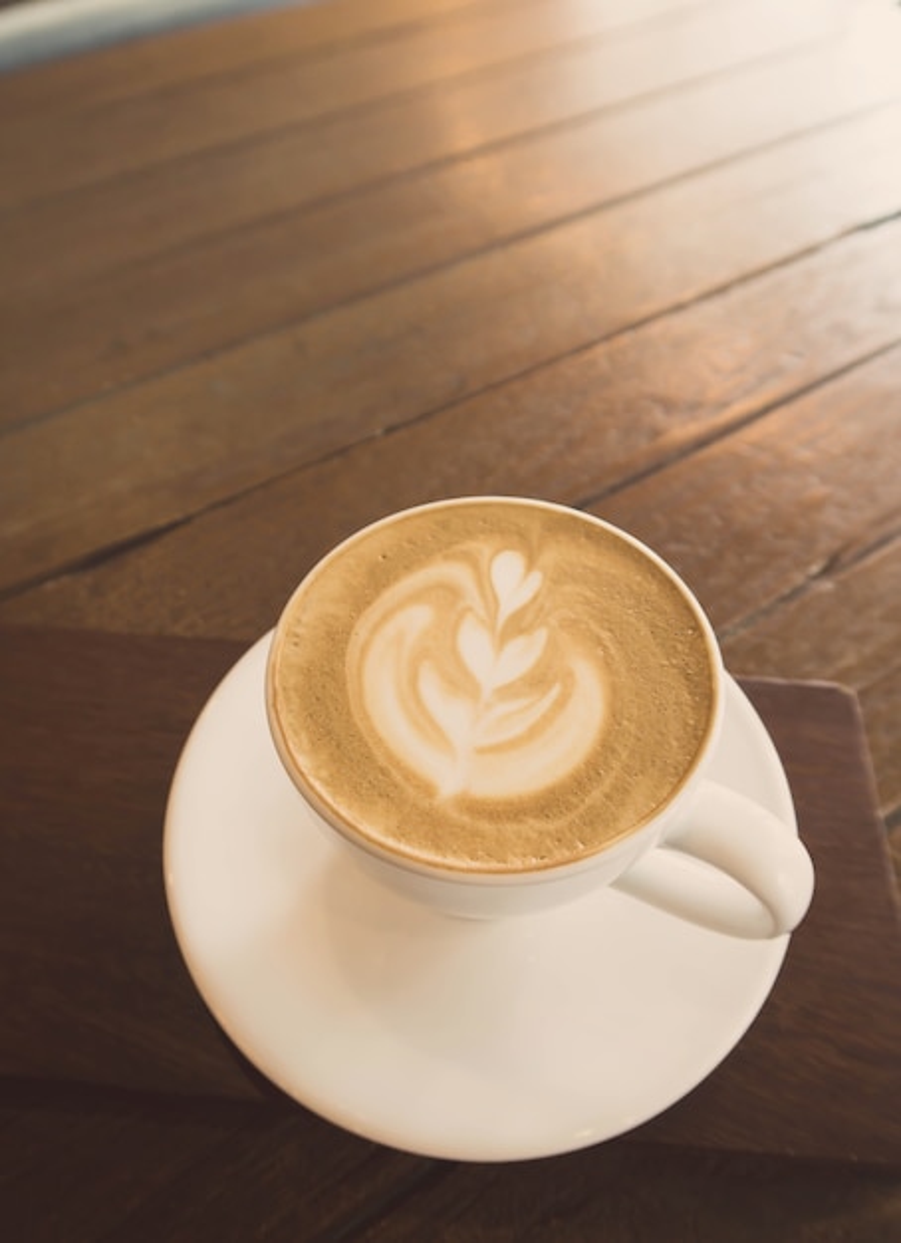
Question: The white coffee cup: how long (centimeters)? Leave out the unit.
Answer: 12.3

Question: The white saucer width (centimeters)? Leave out the unit.
Answer: 13.2

Question: How wide is the cup rim, so I know how far to open the claw (centimeters)? Leave out the unit.
Answer: 9.1

Question: Before I pick it up, is the cup handle wider than 2cm? Return a boolean.
Answer: true

Question: What distance separates the cup handle seen at column 731, row 872 from the cup rim seen at column 499, row 872 (centimeters)? Leave out the unit.
Answer: 4.9

Question: Let me check the distance from the white coffee cup seen at column 647, row 864 to the white saucer seen at column 445, row 977. I need it in centimeters. Leave out the unit.
Answer: 5.5

